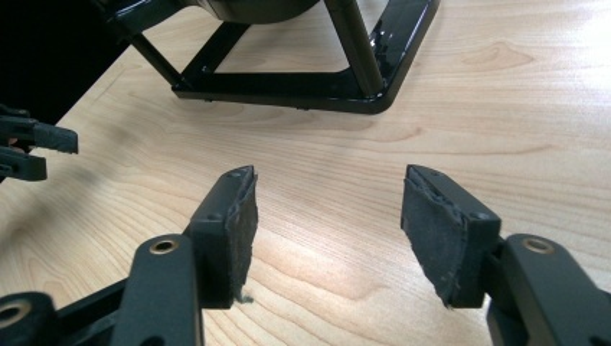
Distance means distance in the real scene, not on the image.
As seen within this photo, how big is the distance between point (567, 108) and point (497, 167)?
47mm

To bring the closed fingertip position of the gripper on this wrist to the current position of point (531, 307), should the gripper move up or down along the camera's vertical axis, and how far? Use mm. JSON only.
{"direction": "down", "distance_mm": 17}

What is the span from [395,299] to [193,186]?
0.186 metres

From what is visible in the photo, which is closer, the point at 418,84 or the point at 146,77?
the point at 418,84

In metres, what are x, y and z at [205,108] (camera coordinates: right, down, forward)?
(-0.104, -0.067, 0.328)

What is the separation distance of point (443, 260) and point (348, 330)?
9.0 centimetres

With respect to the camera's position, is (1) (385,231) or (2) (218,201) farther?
(1) (385,231)

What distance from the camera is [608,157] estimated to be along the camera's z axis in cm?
14.1

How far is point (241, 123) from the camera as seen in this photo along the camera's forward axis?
11.15 inches

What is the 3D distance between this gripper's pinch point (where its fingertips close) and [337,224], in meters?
0.076

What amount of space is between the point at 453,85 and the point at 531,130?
0.056 meters

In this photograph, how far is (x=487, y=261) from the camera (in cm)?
7.0

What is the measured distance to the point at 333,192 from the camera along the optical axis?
197 mm

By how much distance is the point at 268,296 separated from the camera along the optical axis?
179mm

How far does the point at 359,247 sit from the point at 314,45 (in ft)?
0.684

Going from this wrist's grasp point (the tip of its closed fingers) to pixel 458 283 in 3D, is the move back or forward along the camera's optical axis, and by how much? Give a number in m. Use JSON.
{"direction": "back", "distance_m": 0.038}

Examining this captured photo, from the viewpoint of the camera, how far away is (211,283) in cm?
7.3

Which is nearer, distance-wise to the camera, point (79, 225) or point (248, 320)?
point (248, 320)

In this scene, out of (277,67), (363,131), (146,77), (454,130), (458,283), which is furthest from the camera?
(146,77)

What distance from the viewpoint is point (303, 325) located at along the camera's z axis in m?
0.161

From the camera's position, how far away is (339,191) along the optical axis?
19.6 centimetres

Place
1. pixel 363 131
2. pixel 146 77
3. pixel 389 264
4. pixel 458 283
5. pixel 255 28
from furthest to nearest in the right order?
pixel 146 77 > pixel 255 28 > pixel 363 131 > pixel 389 264 > pixel 458 283

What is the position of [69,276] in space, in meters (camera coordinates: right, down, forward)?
(-0.208, 0.092, 0.275)

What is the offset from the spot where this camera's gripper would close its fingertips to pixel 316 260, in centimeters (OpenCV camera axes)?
(-0.2, 4.3, 6.6)

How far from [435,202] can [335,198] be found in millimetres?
114

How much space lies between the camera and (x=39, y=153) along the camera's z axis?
482 millimetres

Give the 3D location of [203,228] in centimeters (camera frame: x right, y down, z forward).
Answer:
(-2.2, 1.2, 6.9)
